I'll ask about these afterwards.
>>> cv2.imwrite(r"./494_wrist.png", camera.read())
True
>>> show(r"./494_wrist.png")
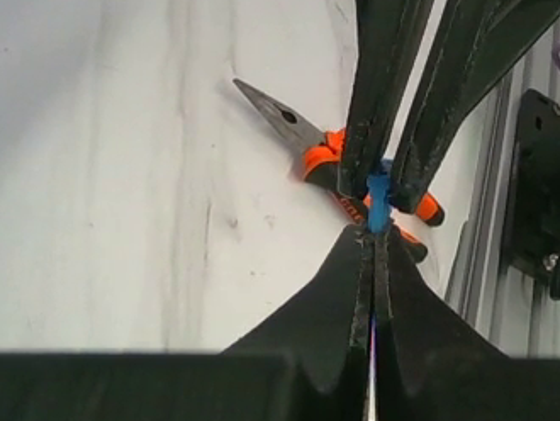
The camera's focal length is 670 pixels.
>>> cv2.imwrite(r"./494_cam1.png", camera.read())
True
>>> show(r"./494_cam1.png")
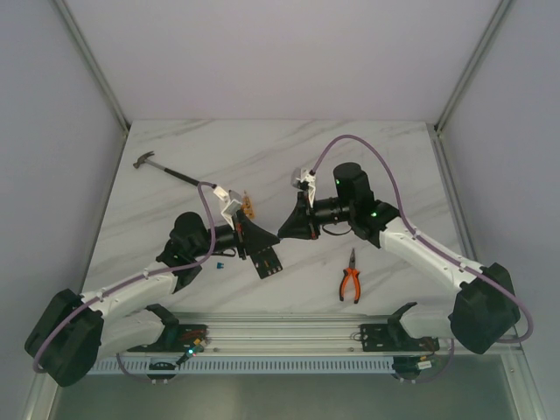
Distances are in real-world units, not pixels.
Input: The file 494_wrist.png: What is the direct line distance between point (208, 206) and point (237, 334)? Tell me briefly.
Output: I get 7 cm.
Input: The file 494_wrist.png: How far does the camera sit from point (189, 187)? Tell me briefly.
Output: Approximately 37 cm.
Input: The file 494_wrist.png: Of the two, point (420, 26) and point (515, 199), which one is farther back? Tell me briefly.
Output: That's point (515, 199).
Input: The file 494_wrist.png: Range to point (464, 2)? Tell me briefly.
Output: Estimated at 13 cm.
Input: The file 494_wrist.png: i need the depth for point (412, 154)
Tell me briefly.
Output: It's 14 cm away.
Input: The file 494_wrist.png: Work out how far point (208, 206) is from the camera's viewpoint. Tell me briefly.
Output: I'd estimate 37 cm.
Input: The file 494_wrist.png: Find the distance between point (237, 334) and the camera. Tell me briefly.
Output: Around 34 cm.
